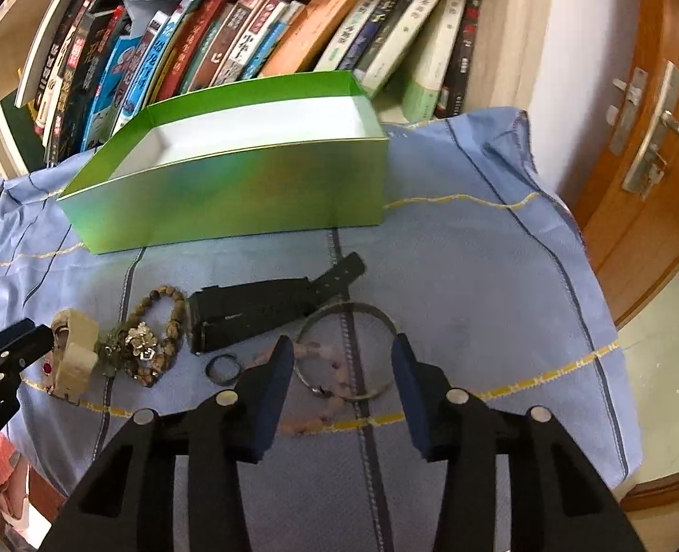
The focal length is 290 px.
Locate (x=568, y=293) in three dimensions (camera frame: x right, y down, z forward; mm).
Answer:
(170, 14, 166)

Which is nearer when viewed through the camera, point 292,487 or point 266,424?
point 266,424

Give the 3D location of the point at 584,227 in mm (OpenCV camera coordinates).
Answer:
(339, -65, 291)

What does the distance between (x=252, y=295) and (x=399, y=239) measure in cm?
11.5

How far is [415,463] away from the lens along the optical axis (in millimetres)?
118

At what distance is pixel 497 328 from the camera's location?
0.160 meters

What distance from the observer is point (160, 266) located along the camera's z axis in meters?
0.199

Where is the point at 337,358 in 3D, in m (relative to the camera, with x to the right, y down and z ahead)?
(-0.001, 0.046, 0.158)

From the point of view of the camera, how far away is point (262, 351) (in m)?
0.162

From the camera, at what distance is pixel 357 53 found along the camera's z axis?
0.888 ft

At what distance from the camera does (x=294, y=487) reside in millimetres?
114

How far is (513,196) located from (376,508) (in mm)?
282

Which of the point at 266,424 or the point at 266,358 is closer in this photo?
the point at 266,424

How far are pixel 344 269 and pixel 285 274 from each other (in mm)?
43

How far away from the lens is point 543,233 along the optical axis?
0.208 meters

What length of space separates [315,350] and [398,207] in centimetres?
13.8

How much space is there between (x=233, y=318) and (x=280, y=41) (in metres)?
0.323

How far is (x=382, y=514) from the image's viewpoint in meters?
0.102

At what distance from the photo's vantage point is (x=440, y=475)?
112mm

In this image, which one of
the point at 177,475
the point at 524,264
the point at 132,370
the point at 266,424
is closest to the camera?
the point at 266,424

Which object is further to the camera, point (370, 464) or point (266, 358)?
point (266, 358)

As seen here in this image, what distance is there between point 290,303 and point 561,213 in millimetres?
257

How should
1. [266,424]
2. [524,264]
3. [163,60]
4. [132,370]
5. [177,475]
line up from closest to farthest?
[266,424]
[177,475]
[132,370]
[524,264]
[163,60]
